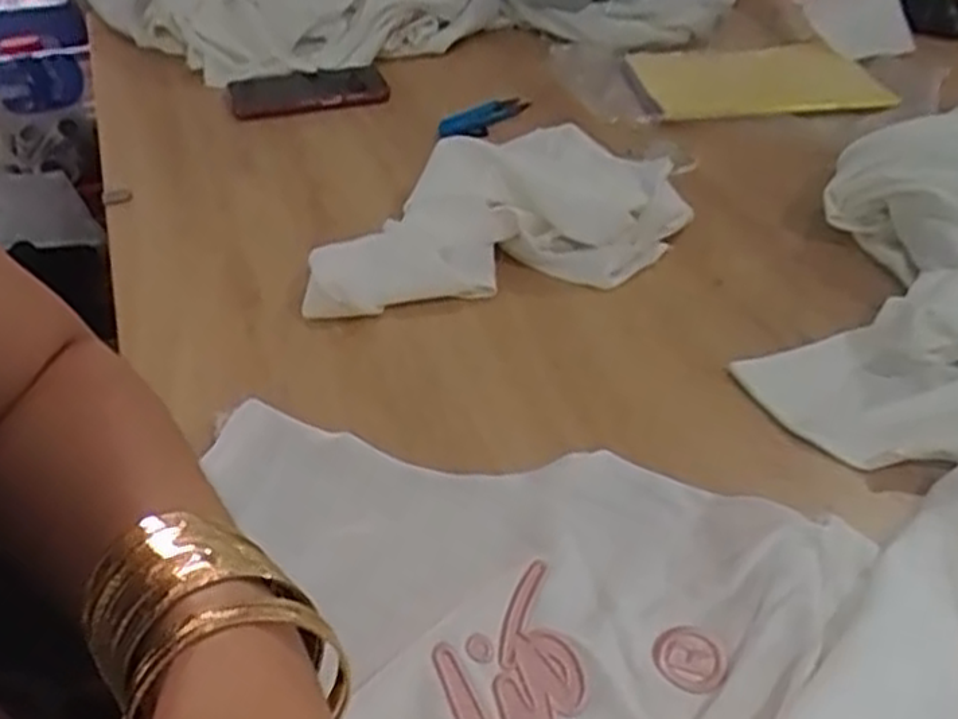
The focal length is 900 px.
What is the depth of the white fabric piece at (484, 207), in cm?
69.1
